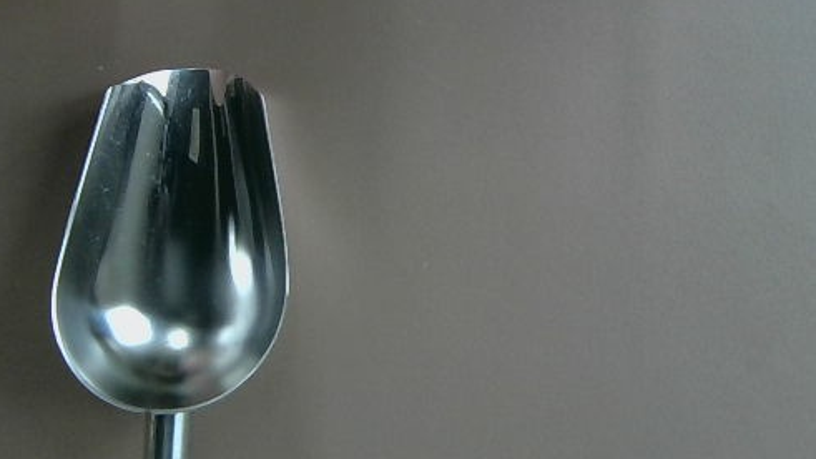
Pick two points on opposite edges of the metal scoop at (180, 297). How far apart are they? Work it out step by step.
Physical size ≈ 9.8 cm
Edges: (57, 265), (282, 324)
Size in pixels = sqrt((282 - 57)^2 + (324 - 265)^2) = 233 px
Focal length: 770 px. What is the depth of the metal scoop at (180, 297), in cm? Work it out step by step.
Distance = focal length * physical size / size in pixels = 770 * 9.8 / 233 = 32.4 cm
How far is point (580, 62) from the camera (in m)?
0.366
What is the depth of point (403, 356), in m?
0.362
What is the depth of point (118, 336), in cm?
32.7
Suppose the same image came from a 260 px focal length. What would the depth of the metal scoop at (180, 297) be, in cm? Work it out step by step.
Distance = focal length * physical size / size in pixels = 260 * 9.8 / 233 = 10.9 cm
